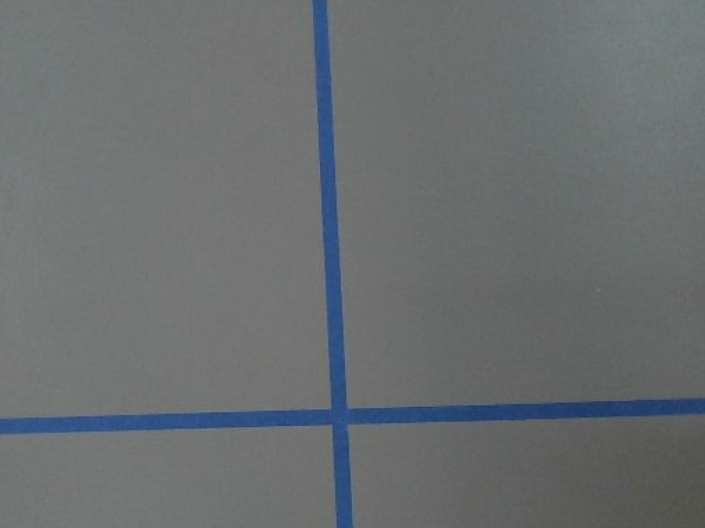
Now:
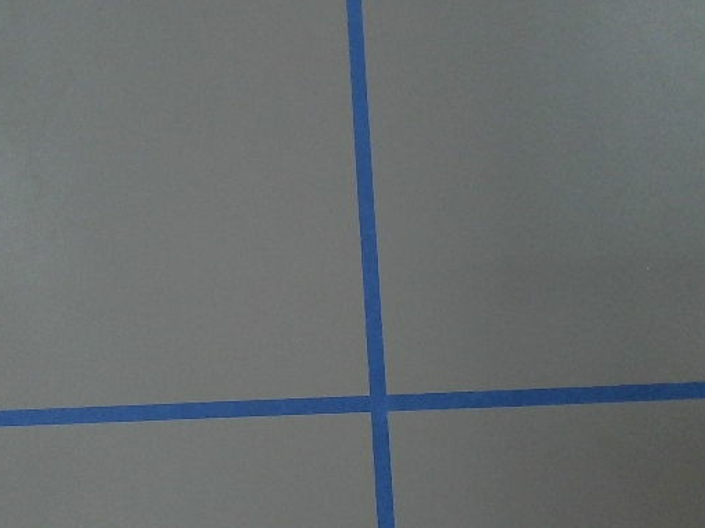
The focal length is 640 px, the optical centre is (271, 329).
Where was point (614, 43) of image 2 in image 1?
[572, 69]
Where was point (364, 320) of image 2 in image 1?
[327, 336]
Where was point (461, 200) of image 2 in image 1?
[422, 220]
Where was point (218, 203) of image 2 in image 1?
[186, 219]
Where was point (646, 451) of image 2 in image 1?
[593, 464]
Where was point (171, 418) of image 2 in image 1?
[138, 429]
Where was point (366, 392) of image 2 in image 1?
[327, 405]
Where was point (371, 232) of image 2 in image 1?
[335, 250]
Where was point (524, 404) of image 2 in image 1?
[479, 418]
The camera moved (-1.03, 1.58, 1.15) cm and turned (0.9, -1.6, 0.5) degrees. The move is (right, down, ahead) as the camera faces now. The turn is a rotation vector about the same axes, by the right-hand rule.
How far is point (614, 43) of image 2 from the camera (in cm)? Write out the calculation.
In image 1: (572, 69)
Lens distortion: small
With the camera's turn undone = (572, 69) rotated by (-0.9, 1.6, -0.5) degrees = (590, 74)
Parallax in y = 74 - 43 = 31 px
Pixels from centre = 74 - 329 = -255 px
Depth = (focal length × move down - pixels from centre × move ahead) / parallax = (640 × 1.58 - (-255) × 1.15) / 31 = (1011.2 - (-293.25)) / 31 = 1304.45 / 31 = 42.1 cm
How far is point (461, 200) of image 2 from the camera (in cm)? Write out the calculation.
In image 1: (422, 220)
Lens distortion: small
With the camera's turn undone = (422, 220) rotated by (-0.9, 1.6, -0.5) degrees = (440, 228)
Parallax in y = 228 - 200 = 28 px
Pixels from centre = 228 - 329 = -101 px
Depth = (focal length × move down - pixels from centre × move ahead) / parallax = (640 × 1.58 - (-101) × 1.15) / 28 = (1011.2 - (-116.15)) / 28 = 1127.35 / 28 = 40.3 cm
